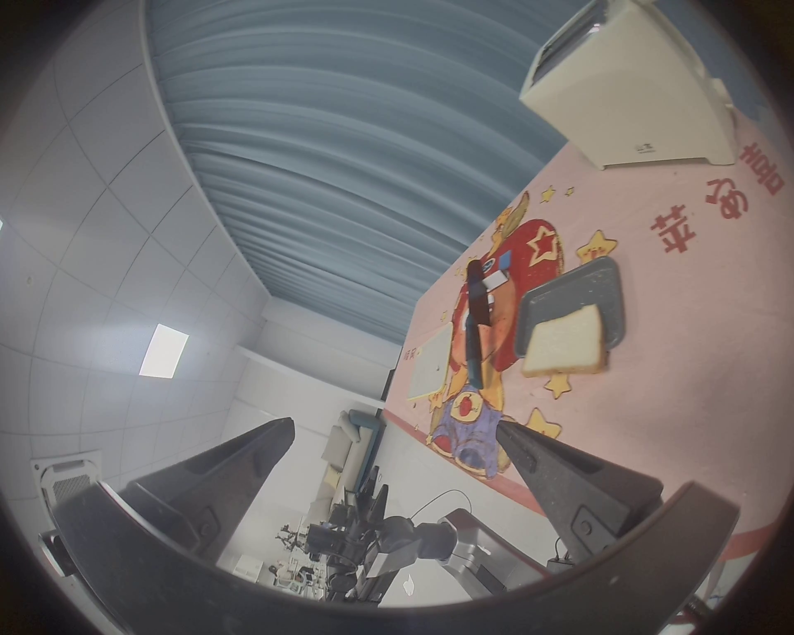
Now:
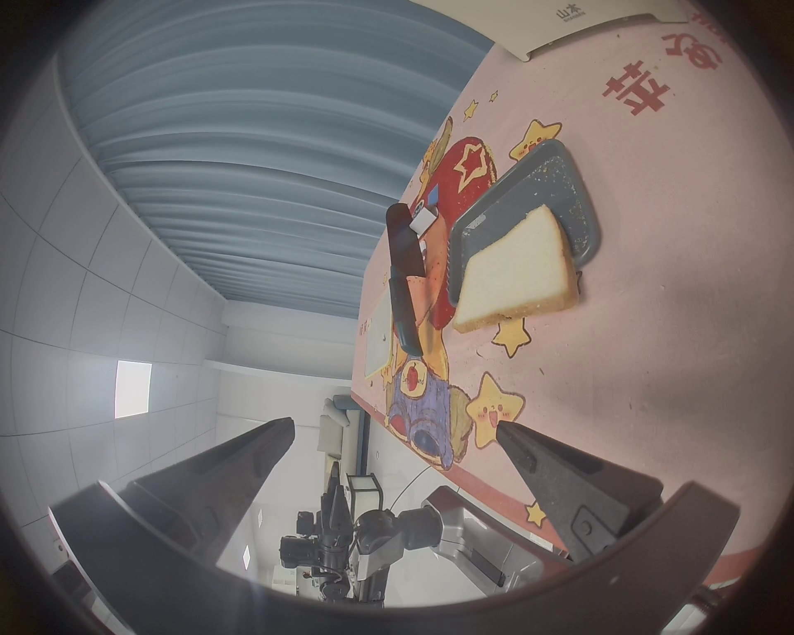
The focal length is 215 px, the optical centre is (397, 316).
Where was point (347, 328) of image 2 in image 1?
[380, 348]
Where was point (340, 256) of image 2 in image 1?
[390, 280]
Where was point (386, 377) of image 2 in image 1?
[434, 402]
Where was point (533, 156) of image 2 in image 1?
[593, 264]
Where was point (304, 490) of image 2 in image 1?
[298, 491]
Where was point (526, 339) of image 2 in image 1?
[568, 388]
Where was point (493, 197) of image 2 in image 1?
[559, 283]
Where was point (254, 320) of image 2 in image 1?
[292, 320]
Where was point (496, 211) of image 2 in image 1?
[559, 293]
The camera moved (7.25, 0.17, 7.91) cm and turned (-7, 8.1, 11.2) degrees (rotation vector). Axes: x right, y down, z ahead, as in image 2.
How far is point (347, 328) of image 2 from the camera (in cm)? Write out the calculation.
Match in image 1: (380, 348)
Lens distortion: small
With the camera's turn undone = (380, 348) rotated by (7, -8.1, -11.2) degrees = (353, 328)
Parallax in x = 353 - 347 = 6 px, too small to triangulate
Depth by eye ≈ 384.4 cm
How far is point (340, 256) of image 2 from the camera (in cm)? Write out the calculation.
Match in image 1: (390, 280)
Lens distortion: small
With the camera's turn undone = (390, 280) rotated by (7, -8.1, -11.2) degrees = (349, 257)
Parallax in x = 349 - 340 = 9 px, too small to triangulate
Depth by eye ≈ 180.2 cm
